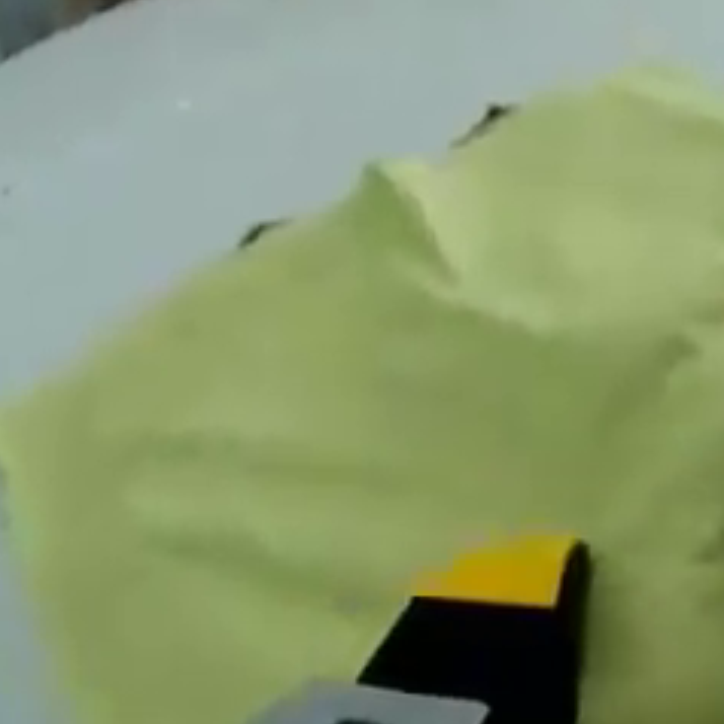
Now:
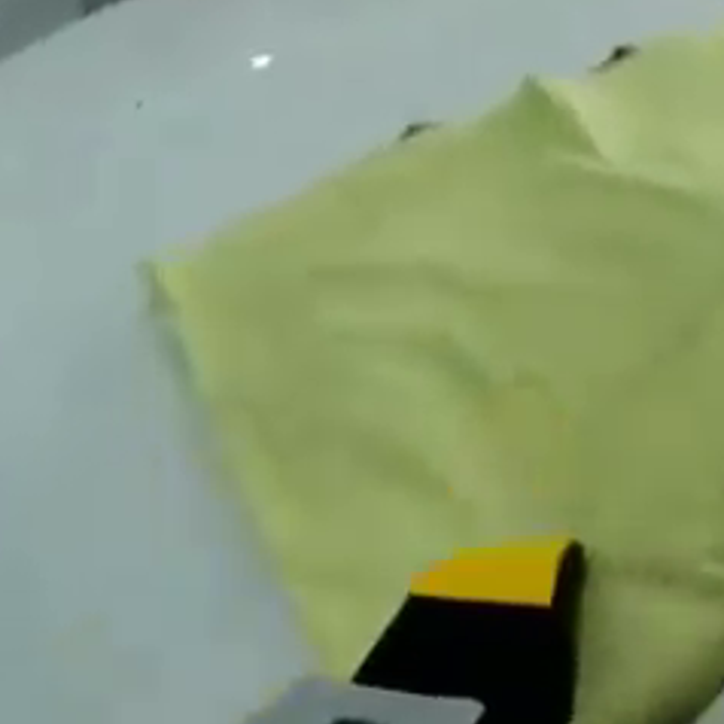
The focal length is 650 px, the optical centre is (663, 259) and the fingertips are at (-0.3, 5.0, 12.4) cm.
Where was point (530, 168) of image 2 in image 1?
[370, 278]
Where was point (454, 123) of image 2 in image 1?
[301, 219]
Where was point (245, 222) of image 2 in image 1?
[75, 358]
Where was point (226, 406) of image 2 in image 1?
[51, 581]
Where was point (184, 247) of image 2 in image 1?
[17, 392]
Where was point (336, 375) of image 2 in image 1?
[163, 541]
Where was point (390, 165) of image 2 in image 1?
[224, 282]
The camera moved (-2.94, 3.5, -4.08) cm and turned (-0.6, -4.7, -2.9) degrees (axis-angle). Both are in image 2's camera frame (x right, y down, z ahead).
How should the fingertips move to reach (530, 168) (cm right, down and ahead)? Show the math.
Same point in image 1: (370, 278)
Lens distortion: too large to triangulate
Depth: about 24.5 cm
Right of the camera = (x - centre x) * depth / focal length = (530 - 663) * 24.5 / 650 = -5.0 cm
Down from the camera = (y - centre y) * depth / focal length = (168 - 259) * 24.5 / 650 = -3.4 cm
From the fingertips = (right, down, depth) - fingertips = (-5.0, -3.4, 24.5) - (-0.3, 5.0, 12.4) = (-4.7, -8.4, 12.1) cm
Between the fingers? no
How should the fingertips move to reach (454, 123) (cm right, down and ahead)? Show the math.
Same point in image 1: (301, 219)
Lens distortion: too large to triangulate
Depth: about 28.1 cm
Right of the camera: about -9.5 cm
Down from the camera: about -6.2 cm
From the fingertips = (right, down, depth) - fingertips = (-9.5, -6.2, 28.1) - (-0.3, 5.0, 12.4) = (-9.2, -11.2, 15.7) cm
Between the fingers? no
